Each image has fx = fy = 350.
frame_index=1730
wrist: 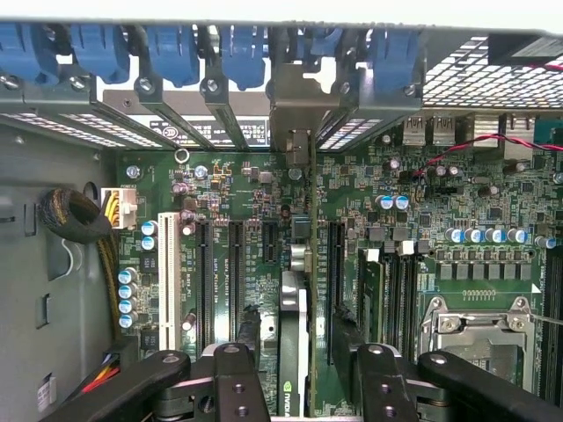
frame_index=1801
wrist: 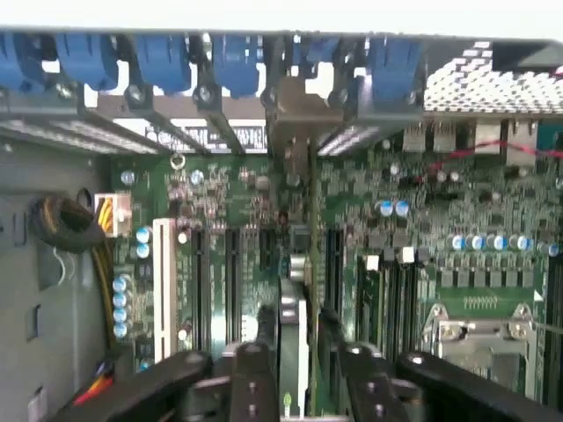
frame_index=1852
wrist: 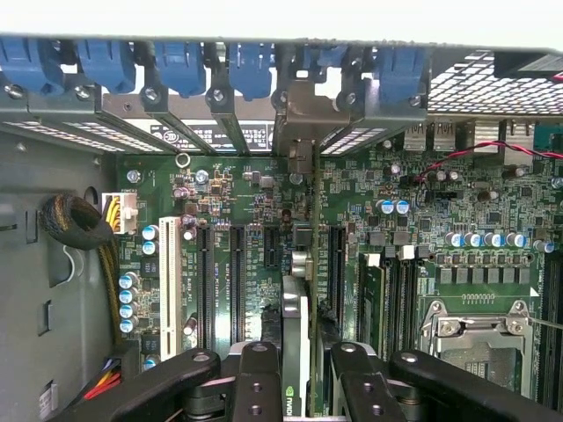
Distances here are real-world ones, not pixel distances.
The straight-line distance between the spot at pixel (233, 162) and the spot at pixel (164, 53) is 12.4 cm.
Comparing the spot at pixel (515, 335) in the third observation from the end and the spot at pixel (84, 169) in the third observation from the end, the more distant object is the spot at pixel (515, 335) in the third observation from the end.
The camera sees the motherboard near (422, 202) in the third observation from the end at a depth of 21.9 cm.
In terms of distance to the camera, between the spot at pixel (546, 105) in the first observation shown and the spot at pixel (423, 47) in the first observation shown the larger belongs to the spot at pixel (546, 105) in the first observation shown.
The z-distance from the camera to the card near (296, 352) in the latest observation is 14.6 cm.
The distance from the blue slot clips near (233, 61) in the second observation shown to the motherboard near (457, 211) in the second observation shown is 18.1 cm.
